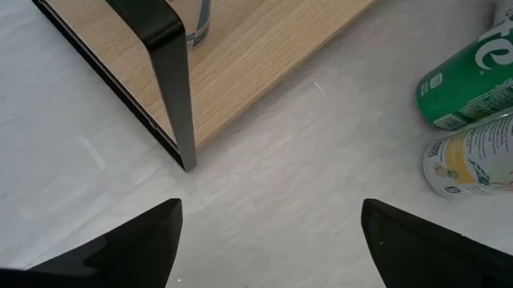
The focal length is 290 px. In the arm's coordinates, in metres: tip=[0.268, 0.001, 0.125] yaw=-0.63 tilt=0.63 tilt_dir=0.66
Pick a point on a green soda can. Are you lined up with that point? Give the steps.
Green soda can: pixel (473, 89)
Spot straight below the gripper: (225, 223)
Gap right in the image: about 0.184 m
Gap up in the image: about 0.098 m
Image right, in the arm's axes = (cos(yaw), sin(yaw)) = (cos(-0.63), sin(-0.63)) = (0.808, -0.589)
Image up, in the arm's axes = (-sin(yaw), cos(yaw)) = (0.589, 0.808)
Move = gap right * image right + gap up * image up = 0.184 * (0.808, -0.589) + 0.098 * (0.589, 0.808) = (0.206, -0.029) m
Target = tip + move = (0.268, 0.001) + (0.206, -0.029) = (0.474, -0.028) m
Distance to move = sqrt(0.206^2 + (-0.029)^2) = 0.208 m
Lined up (within 0.02 m)? 0.208 >= 0.02, so no
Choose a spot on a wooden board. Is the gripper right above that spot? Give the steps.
Wooden board: pixel (271, 29)
Spot straight below the gripper: (225, 223)
Gap right in the image: about 0.028 m
Gap up in the image: about 0.145 m
Image right, in the arm's axes = (cos(yaw), sin(yaw)) = (cos(-0.63), sin(-0.63)) = (0.808, -0.589)
Image up, in the arm's axes = (-sin(yaw), cos(yaw)) = (0.589, 0.808)
Move = gap right * image right + gap up * image up = 0.028 * (0.808, -0.589) + 0.145 * (0.589, 0.808) = (0.108, 0.101) m
Target = tip + move = (0.268, 0.001) + (0.108, 0.101) = (0.376, 0.102) m
Distance to move = sqrt(0.108^2 + 0.101^2) = 0.148 m
Lined up (within 0.02 m)? 0.148 >= 0.02, so no
